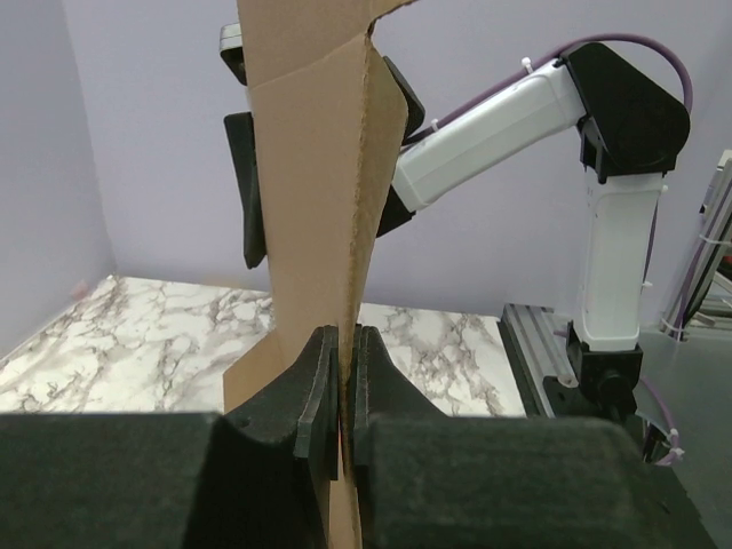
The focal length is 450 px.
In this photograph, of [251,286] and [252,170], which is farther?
[251,286]

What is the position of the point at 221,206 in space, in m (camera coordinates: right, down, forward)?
(-0.262, -0.130, 0.788)

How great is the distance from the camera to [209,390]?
0.584 metres

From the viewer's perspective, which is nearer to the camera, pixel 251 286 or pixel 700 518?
pixel 700 518

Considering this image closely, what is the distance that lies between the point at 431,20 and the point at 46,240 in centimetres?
65.8

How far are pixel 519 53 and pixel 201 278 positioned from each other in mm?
663

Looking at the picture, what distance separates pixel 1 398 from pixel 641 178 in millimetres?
745

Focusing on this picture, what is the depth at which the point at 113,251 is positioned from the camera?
33.14 inches

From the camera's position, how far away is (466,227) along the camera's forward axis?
30.51 inches

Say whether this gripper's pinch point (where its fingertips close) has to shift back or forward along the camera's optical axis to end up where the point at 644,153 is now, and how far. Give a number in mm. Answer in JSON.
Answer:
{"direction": "forward", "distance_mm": 229}

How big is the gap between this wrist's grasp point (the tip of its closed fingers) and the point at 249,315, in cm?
63.0

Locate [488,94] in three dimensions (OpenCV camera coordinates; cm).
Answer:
(11.1, -17.4, 41.6)

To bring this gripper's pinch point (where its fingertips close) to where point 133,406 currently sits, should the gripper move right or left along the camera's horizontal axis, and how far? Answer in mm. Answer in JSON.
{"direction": "left", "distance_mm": 284}

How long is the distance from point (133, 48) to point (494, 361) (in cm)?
73.5

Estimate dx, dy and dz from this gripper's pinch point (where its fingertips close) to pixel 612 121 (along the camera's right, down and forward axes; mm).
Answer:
(209, -151, 221)

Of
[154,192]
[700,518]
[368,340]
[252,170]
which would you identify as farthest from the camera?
[154,192]

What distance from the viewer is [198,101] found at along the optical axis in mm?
710

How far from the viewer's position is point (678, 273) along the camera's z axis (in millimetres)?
778

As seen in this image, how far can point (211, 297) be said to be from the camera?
0.785 m

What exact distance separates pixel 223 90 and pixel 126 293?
38.3 centimetres

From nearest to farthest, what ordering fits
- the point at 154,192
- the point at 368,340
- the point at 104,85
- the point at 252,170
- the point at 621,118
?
the point at 368,340 → the point at 252,170 → the point at 621,118 → the point at 104,85 → the point at 154,192

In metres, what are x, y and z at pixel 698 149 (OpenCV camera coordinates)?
(0.512, -0.204, 0.691)

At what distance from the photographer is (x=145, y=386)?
0.581 meters

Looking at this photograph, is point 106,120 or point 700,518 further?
point 106,120

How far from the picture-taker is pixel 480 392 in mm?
626

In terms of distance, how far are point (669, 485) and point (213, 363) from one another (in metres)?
0.588

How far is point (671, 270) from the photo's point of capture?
2.569 feet
